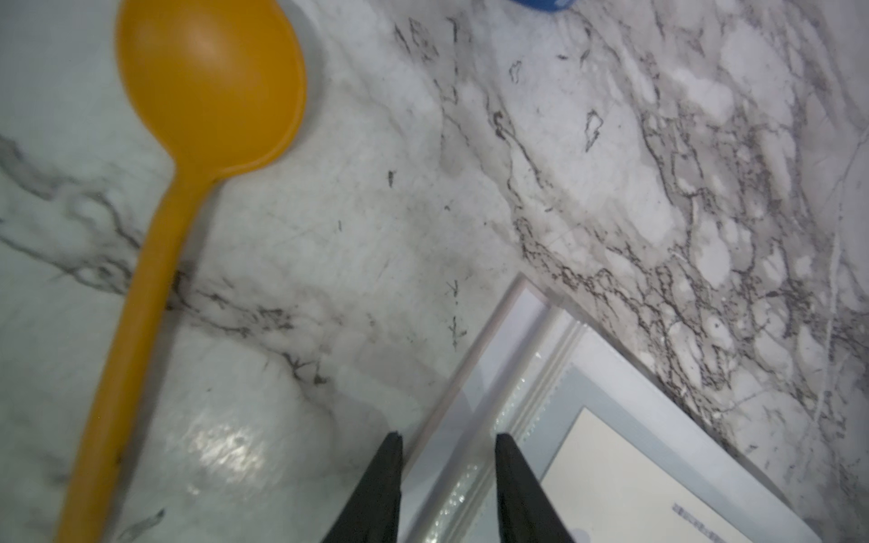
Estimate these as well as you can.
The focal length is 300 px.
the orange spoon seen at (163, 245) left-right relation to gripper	Left
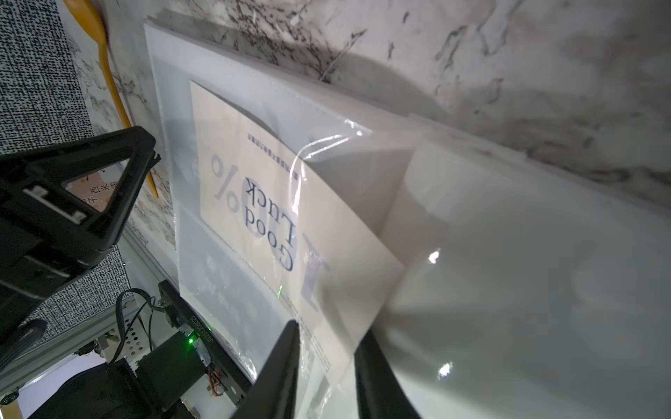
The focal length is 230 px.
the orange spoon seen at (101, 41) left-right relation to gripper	Left
